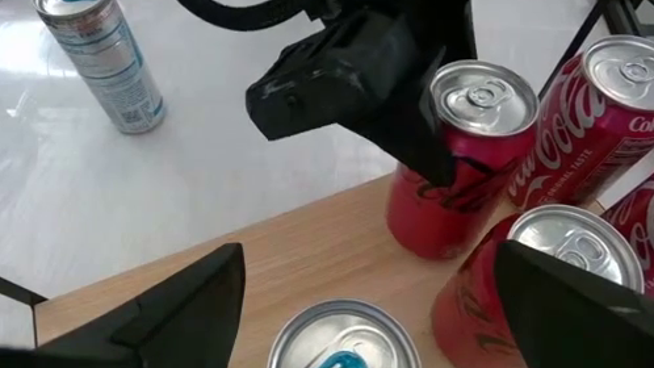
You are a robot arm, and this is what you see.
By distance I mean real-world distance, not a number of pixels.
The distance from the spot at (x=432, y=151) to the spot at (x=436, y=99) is 2.7 cm.
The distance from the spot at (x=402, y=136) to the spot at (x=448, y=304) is 10.6 cm.
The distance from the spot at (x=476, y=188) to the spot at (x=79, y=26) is 29.0 cm.
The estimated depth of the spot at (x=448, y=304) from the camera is 23.3 cm.
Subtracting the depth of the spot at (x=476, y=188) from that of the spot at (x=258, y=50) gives 26.3 cm.
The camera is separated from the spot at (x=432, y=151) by 18.8 cm.
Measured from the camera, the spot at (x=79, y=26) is 30.6 cm away.
